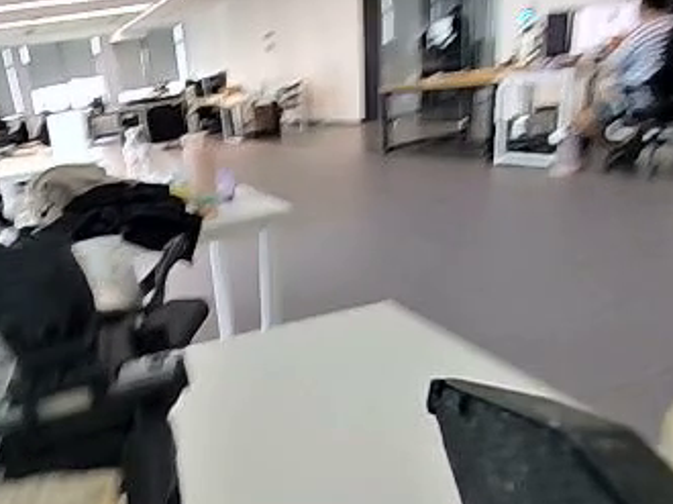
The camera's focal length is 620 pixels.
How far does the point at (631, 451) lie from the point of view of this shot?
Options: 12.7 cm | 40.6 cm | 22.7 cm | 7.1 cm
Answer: 7.1 cm
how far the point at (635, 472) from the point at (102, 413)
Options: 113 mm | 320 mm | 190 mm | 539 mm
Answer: 190 mm
